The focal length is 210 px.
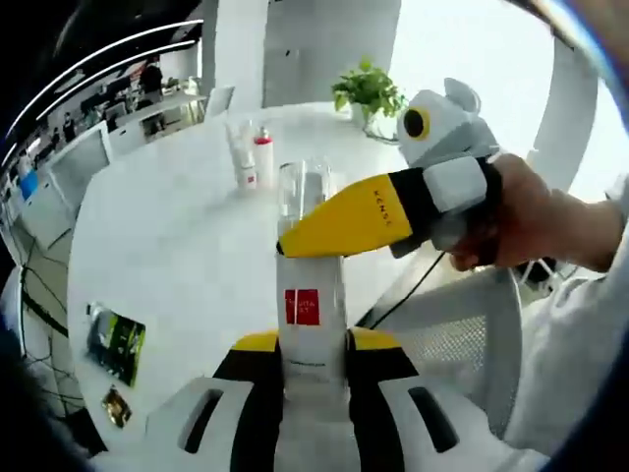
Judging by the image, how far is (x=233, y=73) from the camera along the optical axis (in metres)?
1.941

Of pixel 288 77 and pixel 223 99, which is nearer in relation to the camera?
pixel 223 99

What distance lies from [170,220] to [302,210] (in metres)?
0.435

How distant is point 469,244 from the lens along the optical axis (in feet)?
0.420

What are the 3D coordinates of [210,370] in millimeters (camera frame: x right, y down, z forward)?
(-145, 180, 211)

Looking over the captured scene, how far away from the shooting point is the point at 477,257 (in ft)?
0.413

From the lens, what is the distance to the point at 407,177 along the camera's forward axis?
0.250 feet

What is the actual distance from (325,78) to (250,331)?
3.050 m

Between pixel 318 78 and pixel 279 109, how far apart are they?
6.228 feet

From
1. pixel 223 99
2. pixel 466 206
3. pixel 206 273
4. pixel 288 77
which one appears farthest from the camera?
pixel 288 77

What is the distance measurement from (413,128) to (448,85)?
0.164 ft

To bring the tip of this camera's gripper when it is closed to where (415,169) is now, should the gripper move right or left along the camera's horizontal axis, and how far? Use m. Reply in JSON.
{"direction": "right", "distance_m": 0.044}

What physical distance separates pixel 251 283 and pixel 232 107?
2.915 meters

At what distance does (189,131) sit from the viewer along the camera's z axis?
2.638 ft

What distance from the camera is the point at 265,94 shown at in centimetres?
301.0

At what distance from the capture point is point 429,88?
1.579 meters

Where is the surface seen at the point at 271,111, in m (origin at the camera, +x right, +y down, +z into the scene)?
(-0.275, -0.733, 1.057)

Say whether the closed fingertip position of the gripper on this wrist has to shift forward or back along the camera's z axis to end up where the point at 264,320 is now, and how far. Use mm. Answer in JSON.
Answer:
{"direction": "forward", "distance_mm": 152}

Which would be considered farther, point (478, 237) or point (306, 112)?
point (306, 112)

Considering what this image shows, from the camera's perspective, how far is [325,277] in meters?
0.088

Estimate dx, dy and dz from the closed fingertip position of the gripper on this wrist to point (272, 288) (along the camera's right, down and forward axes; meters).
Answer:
(-0.068, 0.032, 0.189)

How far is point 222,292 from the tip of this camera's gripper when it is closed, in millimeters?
229

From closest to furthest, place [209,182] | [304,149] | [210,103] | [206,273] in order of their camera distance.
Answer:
1. [206,273]
2. [209,182]
3. [304,149]
4. [210,103]

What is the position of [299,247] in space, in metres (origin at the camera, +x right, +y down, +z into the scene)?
(-0.007, 0.004, 0.076)

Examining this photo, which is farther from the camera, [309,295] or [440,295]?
[440,295]

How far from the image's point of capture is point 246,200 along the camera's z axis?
0.454m

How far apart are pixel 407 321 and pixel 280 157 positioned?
1.871ft
